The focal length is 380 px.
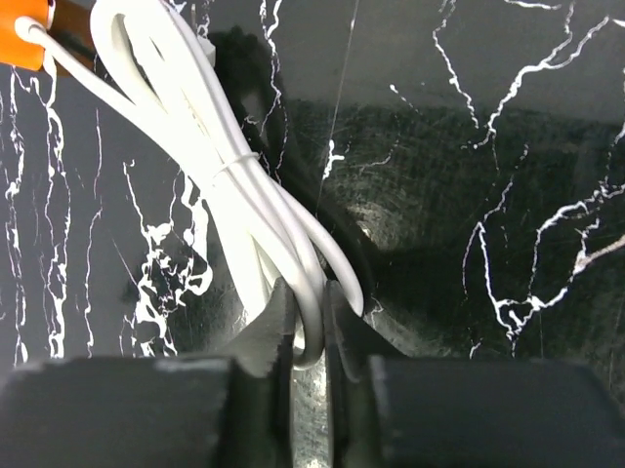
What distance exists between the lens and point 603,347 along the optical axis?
121 mm

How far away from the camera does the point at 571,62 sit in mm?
115

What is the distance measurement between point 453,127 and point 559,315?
0.073 meters

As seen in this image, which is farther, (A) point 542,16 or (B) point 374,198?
(B) point 374,198

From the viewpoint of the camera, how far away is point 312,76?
0.157m

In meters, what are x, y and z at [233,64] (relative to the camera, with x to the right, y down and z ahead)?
(-0.038, -0.080, 0.175)

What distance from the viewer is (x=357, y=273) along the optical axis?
15.8 centimetres

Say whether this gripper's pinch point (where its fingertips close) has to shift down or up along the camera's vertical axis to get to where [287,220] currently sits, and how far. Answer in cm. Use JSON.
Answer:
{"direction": "up", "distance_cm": 2.6}

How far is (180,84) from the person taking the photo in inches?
5.85

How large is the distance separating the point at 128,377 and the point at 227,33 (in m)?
0.178

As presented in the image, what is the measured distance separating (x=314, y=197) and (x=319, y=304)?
51 mm

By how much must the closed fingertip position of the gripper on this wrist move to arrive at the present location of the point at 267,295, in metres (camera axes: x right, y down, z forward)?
(-0.018, 0.003, 0.002)

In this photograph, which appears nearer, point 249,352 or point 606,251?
point 249,352

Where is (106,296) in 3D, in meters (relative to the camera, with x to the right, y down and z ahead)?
(-0.136, 0.038, 0.247)

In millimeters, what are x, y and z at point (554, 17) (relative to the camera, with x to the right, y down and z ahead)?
(73, -68, 116)

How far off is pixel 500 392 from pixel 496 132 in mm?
116

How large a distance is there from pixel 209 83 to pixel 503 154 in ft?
0.362

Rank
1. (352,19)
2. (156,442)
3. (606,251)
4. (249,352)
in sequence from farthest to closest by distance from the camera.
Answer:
(352,19) → (606,251) → (249,352) → (156,442)

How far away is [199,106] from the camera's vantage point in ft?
0.479

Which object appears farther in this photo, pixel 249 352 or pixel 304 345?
pixel 304 345

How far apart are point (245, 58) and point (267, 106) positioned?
0.081 feet

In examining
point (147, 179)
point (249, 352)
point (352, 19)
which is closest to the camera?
point (249, 352)

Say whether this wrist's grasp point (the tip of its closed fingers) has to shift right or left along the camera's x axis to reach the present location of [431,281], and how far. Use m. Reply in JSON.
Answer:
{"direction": "right", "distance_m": 0.045}

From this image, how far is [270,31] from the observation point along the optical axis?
6.43 inches

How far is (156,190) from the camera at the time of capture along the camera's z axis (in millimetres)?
211

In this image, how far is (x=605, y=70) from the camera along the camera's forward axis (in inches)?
4.38

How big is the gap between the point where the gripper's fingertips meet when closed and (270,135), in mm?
71
